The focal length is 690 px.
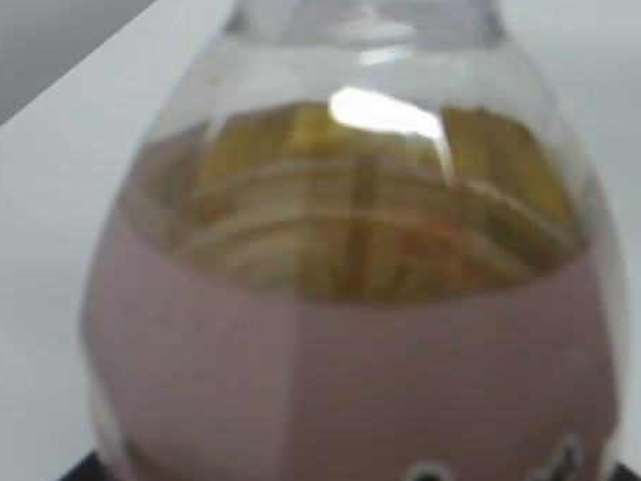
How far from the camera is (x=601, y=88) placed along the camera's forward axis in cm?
38.0

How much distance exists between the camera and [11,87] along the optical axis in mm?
558

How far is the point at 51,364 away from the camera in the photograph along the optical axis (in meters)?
0.299

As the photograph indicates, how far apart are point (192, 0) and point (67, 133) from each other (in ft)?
0.631

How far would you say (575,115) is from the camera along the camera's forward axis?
367 millimetres

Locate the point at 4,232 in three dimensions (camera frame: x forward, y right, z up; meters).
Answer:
(0.378, -0.171, 0.004)

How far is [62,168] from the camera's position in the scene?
1.366ft

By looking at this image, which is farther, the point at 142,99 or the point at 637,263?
the point at 142,99

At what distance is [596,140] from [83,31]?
451mm

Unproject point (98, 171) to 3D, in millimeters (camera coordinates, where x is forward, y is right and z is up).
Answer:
(407, -131, 41)

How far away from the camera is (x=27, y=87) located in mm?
569

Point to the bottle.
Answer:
(356, 382)

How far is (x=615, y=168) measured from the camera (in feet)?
1.091

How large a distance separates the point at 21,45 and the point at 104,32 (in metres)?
0.086

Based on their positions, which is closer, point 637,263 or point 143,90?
point 637,263

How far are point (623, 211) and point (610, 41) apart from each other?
0.500ft

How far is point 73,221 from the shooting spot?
374 mm
